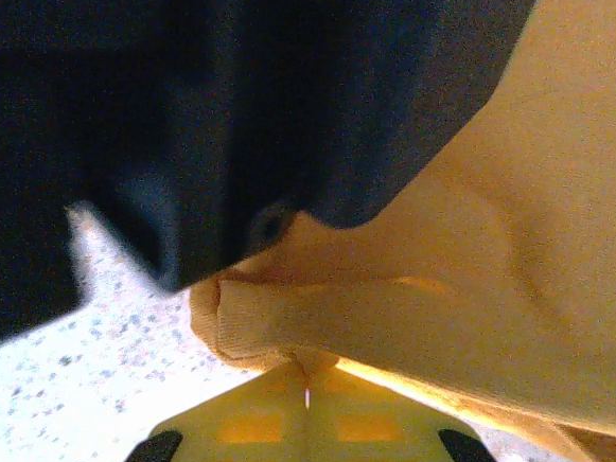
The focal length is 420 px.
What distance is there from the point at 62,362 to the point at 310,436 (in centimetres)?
11.1

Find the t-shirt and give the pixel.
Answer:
[312, 314]

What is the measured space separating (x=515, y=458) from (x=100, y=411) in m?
0.126

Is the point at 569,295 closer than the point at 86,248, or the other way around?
the point at 569,295

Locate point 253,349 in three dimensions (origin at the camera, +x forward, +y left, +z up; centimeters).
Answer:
(11.2, 1.5, -3.2)

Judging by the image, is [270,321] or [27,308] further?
[270,321]

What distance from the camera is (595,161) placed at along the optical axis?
110 mm

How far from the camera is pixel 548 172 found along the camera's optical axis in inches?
4.45

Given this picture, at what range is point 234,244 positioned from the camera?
0.044 m

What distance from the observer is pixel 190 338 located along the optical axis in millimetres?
126

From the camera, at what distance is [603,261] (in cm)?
10.9

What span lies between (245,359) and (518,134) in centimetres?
9.9

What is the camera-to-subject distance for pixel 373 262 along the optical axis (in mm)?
120

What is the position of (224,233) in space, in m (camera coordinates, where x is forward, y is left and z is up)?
(0.042, 0.008, 0.000)

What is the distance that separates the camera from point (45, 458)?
5.42 inches

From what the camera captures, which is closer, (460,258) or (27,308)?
(27,308)

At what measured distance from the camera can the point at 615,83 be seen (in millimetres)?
108

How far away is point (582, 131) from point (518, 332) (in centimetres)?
5.6
